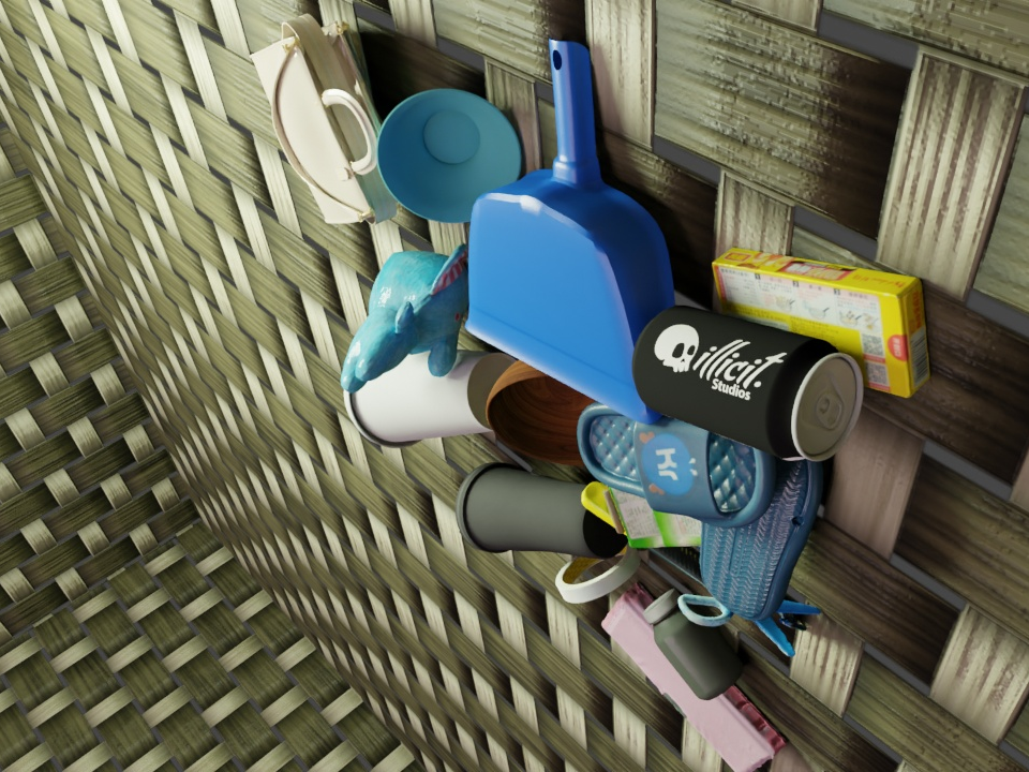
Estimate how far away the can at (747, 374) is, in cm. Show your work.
Opposite edges: (636, 340), (856, 420)
Physical size parallel to the image plane: about 15.8 cm
Size in pixels = sqrt((856 - 636)^2 + (420 - 340)^2) = 234 px
Focal length: about 980 px
Depth = focal length * physical size / size in pixels = 980 * 15.8 / 234 = 66.2 cm
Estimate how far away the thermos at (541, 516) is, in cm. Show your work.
Opposite edges: (459, 528), (625, 538)
Physical size parallel to the image plane: about 18.3 cm
Size in pixels = sqrt((625 - 459)^2 + (538 - 528)^2) = 166 px
Depth = focal length * physical size / size in pixels = 980 * 18.3 / 166 = 108.0 cm
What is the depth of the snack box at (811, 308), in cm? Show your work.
Opposite edges: (715, 300), (927, 336)
Physical size parallel to the image plane: about 14.4 cm
Size in pixels = sqrt((927 - 715)^2 + (336 - 300)^2) = 215 px
Depth = focal length * physical size / size in pixels = 980 * 14.4 / 215 = 65.6 cm
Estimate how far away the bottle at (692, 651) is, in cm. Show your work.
Opposite edges: (658, 597), (728, 688)
Physical size parallel to the image plane: about 11.9 cm
Size in pixels = sqrt((728 - 658)^2 + (688 - 597)^2) = 115 px
Depth = focal length * physical size / size in pixels = 980 * 11.9 / 115 = 101.4 cm
